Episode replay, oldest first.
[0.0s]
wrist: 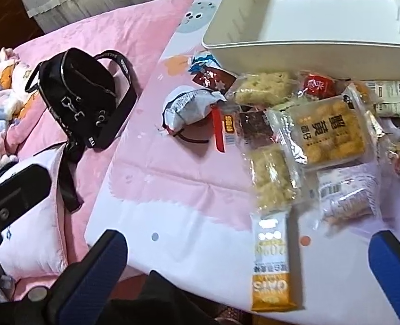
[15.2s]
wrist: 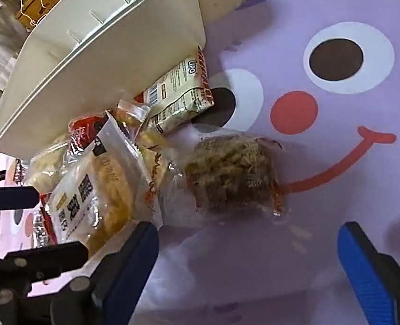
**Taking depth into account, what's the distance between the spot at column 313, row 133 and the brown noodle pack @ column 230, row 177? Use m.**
approximately 0.060 m

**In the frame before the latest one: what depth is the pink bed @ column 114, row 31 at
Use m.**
approximately 1.004 m

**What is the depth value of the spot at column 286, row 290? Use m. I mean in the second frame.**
approximately 0.146 m

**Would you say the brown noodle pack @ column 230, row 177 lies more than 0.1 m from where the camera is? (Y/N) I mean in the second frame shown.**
Y

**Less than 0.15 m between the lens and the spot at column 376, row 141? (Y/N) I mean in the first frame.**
N

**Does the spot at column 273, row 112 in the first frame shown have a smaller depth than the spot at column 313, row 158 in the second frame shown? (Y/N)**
N

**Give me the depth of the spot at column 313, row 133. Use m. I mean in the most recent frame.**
approximately 0.168 m

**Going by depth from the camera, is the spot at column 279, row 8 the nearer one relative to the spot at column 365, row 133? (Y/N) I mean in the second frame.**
N

